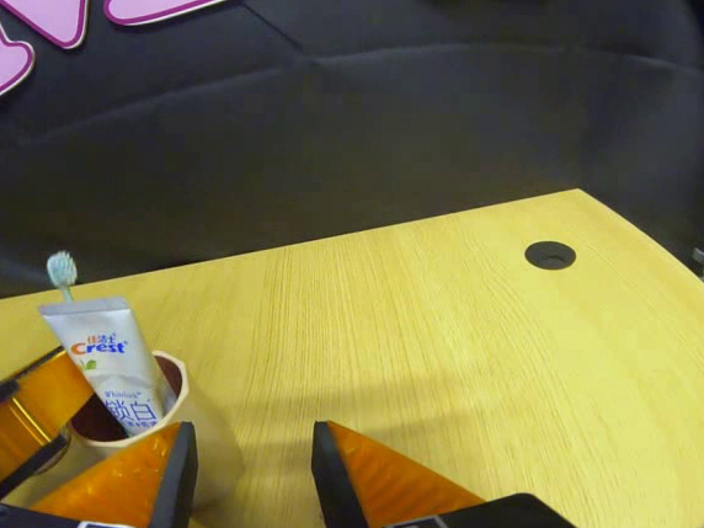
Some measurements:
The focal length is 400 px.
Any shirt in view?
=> no
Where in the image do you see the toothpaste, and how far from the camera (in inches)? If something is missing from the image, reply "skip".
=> x=107, y=362, 5.6 inches
